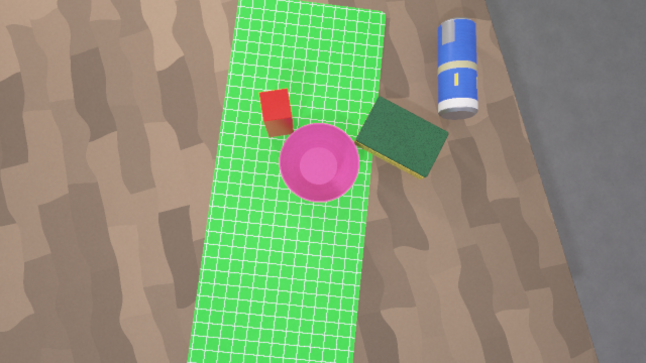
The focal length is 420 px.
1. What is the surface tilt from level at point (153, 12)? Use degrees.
0°
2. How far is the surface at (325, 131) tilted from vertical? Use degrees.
37°
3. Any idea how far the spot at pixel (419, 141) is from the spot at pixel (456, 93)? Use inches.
3 in
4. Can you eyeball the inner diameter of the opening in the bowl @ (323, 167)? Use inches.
4 in
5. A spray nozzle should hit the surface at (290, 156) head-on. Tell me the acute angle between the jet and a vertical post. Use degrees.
51°
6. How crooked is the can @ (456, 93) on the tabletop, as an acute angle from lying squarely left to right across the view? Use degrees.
89°
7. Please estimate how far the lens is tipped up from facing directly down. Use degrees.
7°
